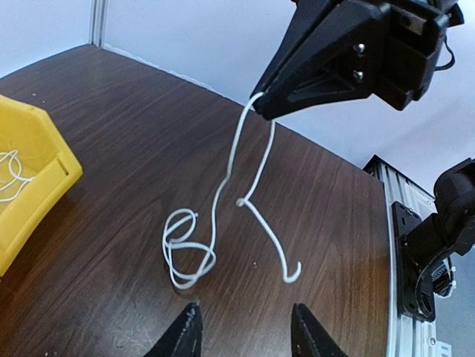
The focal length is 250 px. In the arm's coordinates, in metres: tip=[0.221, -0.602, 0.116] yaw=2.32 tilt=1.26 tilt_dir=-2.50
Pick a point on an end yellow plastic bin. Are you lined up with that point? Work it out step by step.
End yellow plastic bin: at (28, 132)
Where the gripper would land if lowered vertically: (205, 349)
Error right in the picture ~ -0.196 m
Error up in the picture ~ 0.122 m
Picture right, in the arm's axes = (cos(yaw), sin(yaw)) = (cos(2.32), sin(2.32)) = (-0.681, 0.732)
Picture up, in the arm's axes = (-sin(yaw), cos(yaw)) = (-0.732, -0.681)
Move = error right * picture right + error up * picture up = -0.196 * (-0.681, 0.732) + 0.122 * (-0.732, -0.681) = (0.044, -0.227) m
New position = tip + move = (0.221, -0.602) + (0.044, -0.227) = (0.265, -0.829) m
Length of the move = sqrt(0.044**2 + (-0.227)**2) = 0.231 m
Lined up (within 0.02 m)? 0.231 >= 0.02, so no
